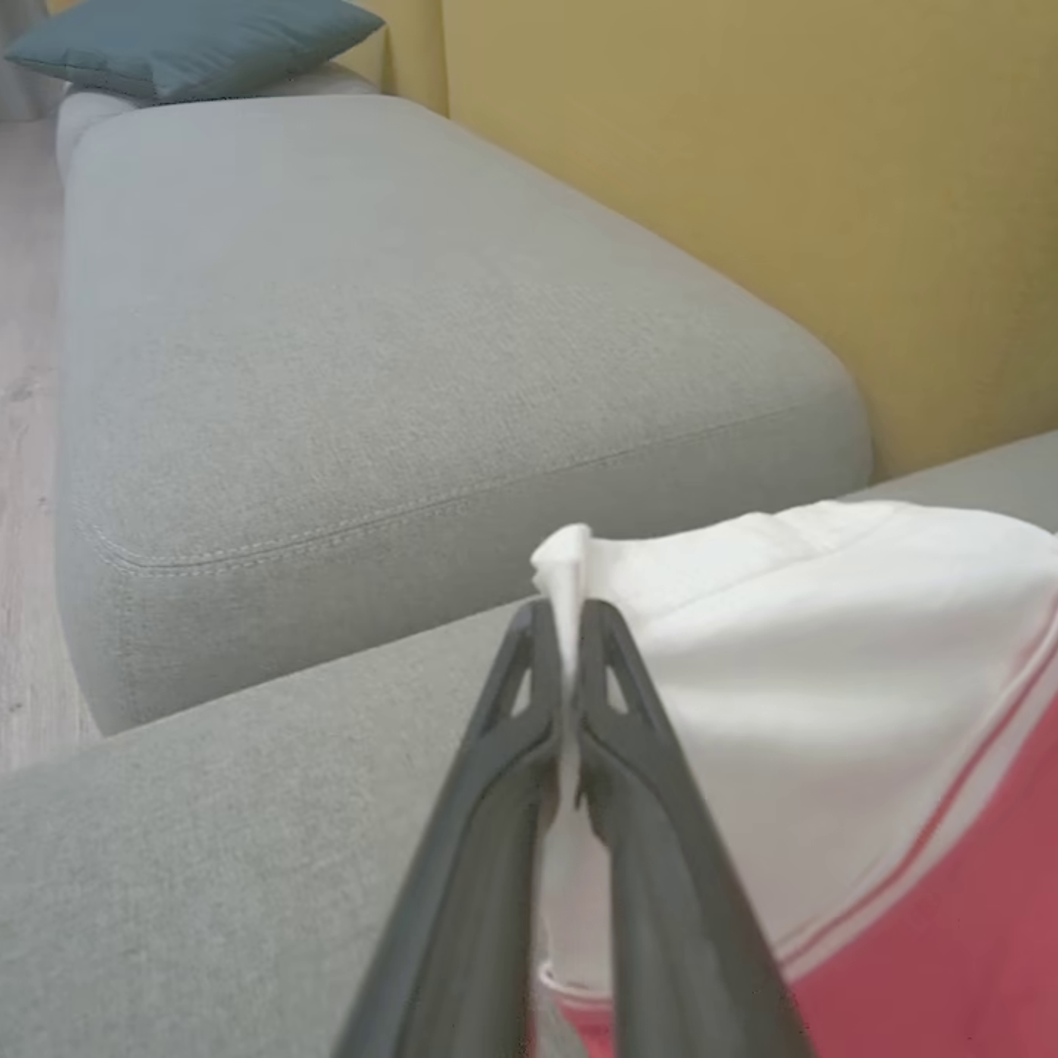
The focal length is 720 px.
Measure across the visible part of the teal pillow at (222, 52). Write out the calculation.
Actual span ~ 57.3 cm
Edges: (8, 52), (343, 52)
Span in pixels = 343 - 8 = 335 px
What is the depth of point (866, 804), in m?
0.143
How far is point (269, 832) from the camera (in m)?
0.216
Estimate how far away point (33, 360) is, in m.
1.191
